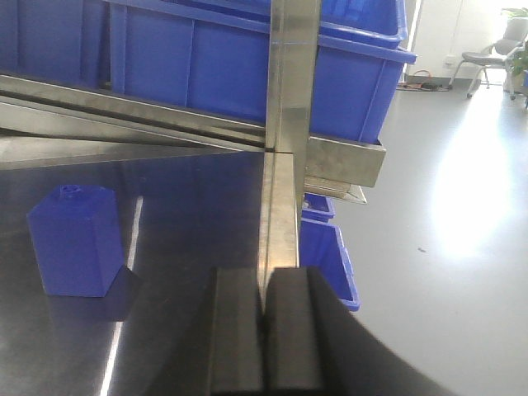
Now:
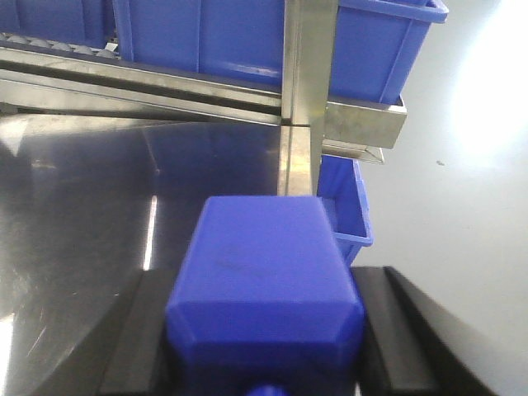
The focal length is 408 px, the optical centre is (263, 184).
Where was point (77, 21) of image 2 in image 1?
[75, 61]
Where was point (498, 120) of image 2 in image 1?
[475, 214]
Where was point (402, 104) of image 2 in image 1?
[380, 144]
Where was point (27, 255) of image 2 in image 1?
out of view
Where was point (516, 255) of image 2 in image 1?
[508, 342]
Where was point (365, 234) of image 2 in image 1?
[351, 298]
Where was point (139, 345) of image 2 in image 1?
on the gripper
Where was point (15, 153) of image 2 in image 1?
out of view
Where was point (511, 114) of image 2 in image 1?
[486, 209]
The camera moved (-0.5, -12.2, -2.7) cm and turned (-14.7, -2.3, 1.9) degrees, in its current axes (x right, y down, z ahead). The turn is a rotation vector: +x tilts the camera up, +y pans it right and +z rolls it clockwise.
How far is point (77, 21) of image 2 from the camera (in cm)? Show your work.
In image 1: (75, 61)
Lens distortion: small
With the camera's turn undone = (75, 61) rotated by (14.7, 2.3, -1.9) degrees = (68, -55)
Shift in y = -55 - 21 = -76 px
Pixels from centre = -55 - 184 = -239 px
Depth = (focal length · move down - pixels from centre · move ahead) / shift = (408 · (-12.2) - (-239) · (-2.7)) / (-76) = (-4977.6 - 645.3) / (-76) = -5622.9 / (-76) = 74.0 cm
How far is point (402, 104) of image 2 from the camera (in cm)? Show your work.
In image 1: (380, 144)
Lens distortion: small
With the camera's turn undone = (380, 144) rotated by (14.7, 2.3, -1.9) degrees = (403, 27)
Shift in y = 27 - 104 = -77 px
Pixels from centre = 27 - 184 = -157 px
Depth = (focal length · move down - pixels from centre · move ahead) / shift = (408 · (-12.2) - (-157) · (-2.7)) / (-77) = (-4977.6 - 423.9) / (-77) = -5401.5 / (-77) = 70.1 cm
